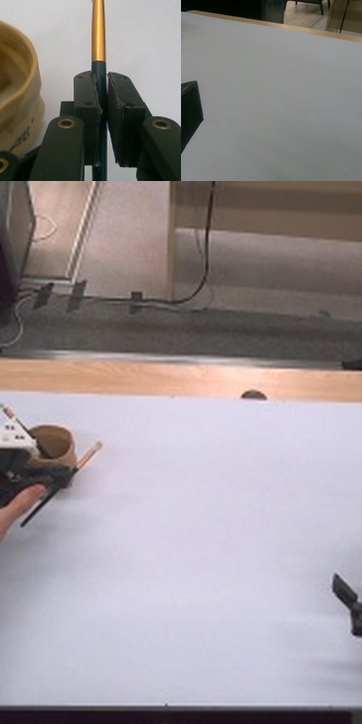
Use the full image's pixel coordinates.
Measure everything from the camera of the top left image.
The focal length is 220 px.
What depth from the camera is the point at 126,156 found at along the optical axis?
0.278 feet

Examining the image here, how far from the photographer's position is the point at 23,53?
0.128 meters

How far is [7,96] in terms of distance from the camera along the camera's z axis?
0.597ft

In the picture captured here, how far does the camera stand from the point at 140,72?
0.711ft

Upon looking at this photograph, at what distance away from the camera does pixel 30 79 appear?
0.355ft

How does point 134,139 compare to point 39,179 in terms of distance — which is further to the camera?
point 134,139

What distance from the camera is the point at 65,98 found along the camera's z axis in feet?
0.626

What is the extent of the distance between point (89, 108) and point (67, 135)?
1.6 centimetres

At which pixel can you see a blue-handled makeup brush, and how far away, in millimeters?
(97, 24), 129 millimeters

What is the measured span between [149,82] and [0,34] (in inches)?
5.60

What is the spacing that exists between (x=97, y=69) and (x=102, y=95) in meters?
0.015

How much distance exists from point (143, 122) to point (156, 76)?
150 millimetres

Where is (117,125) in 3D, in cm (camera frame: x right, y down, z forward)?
(1.0, 1.3, 8.3)

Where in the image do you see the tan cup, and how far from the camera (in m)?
[17, 133], 0.126 m

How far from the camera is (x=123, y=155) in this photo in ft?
0.277

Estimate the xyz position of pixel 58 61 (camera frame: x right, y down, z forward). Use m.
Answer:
(-0.032, -0.029, 0.210)

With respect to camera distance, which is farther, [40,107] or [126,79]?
[40,107]

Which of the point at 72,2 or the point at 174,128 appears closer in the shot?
the point at 174,128

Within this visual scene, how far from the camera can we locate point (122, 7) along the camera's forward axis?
0.262 metres
